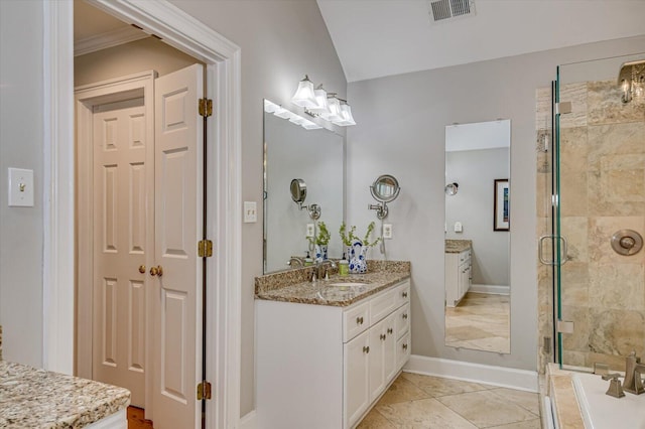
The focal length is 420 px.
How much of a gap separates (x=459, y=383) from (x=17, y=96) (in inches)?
126

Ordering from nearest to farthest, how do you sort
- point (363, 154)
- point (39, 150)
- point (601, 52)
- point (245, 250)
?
point (39, 150)
point (245, 250)
point (601, 52)
point (363, 154)

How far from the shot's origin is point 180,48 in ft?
6.70

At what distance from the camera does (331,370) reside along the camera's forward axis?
2.18m

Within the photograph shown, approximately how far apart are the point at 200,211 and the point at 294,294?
0.69 meters

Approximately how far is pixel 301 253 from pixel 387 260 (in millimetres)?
904

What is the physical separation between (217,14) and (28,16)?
3.27ft

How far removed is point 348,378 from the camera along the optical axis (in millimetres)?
2189

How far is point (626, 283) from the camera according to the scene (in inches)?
102

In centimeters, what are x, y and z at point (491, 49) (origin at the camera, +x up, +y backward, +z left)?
(124, -316, -127)

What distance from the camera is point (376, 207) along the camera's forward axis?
354cm

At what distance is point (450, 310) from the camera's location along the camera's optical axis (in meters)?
3.33

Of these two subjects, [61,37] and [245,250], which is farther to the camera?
[245,250]

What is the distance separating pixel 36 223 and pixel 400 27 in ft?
9.18

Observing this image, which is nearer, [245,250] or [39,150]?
[39,150]

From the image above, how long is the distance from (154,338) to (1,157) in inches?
59.8

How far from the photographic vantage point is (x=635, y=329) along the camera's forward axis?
2537 millimetres

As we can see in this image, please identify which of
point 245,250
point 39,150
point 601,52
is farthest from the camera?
point 601,52

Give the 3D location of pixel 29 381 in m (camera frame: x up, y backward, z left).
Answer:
(-0.39, -1.00, 0.69)

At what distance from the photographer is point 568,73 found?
2.62m

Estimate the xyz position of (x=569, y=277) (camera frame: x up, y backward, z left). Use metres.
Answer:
(-0.40, -2.64, -1.55)

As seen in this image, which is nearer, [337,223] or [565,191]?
[565,191]

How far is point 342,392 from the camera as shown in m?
2.16
